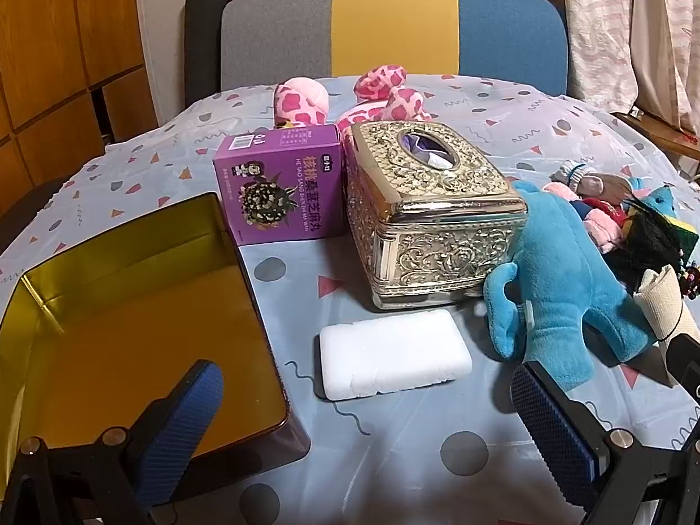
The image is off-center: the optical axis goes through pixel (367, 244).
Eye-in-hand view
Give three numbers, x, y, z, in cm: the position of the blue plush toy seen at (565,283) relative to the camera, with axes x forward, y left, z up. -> (21.9, -14.3, -1.6)
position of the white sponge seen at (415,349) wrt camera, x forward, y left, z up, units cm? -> (22.2, -3.2, -5.8)
